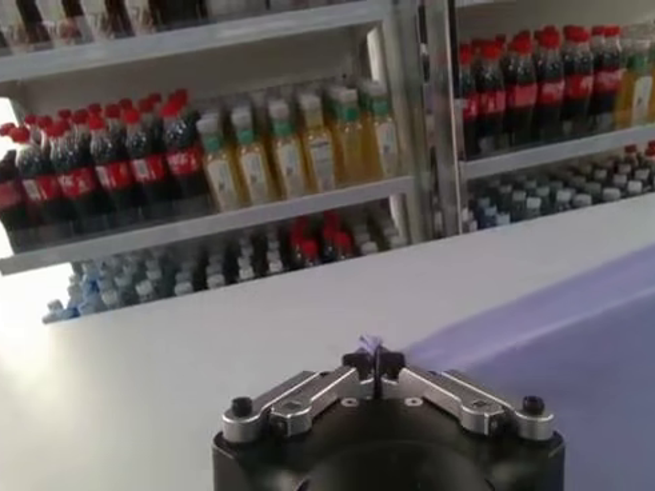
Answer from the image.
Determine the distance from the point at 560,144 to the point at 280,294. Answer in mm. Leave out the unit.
853
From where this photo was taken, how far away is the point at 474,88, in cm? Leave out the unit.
93.4
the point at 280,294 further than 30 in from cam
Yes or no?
no
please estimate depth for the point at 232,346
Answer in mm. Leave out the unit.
352
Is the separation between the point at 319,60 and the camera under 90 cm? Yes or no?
no
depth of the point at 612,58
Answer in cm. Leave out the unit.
94.9
